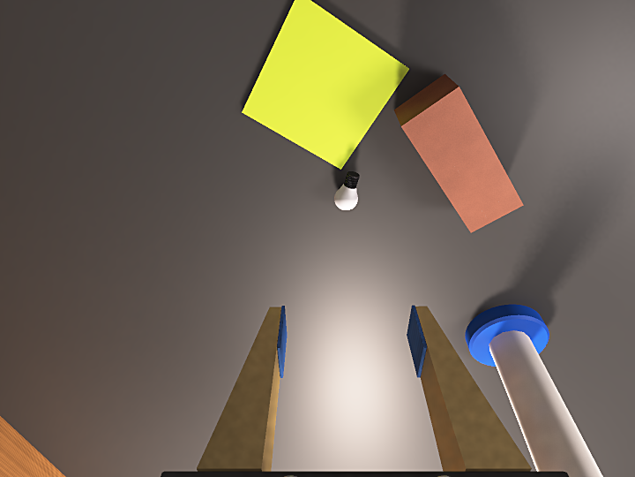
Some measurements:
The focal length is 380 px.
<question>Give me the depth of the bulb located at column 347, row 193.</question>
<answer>34.6 cm</answer>
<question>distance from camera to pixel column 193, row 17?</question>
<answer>28.8 cm</answer>
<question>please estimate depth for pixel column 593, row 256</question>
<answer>39.7 cm</answer>
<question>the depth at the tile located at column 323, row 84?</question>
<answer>30.8 cm</answer>
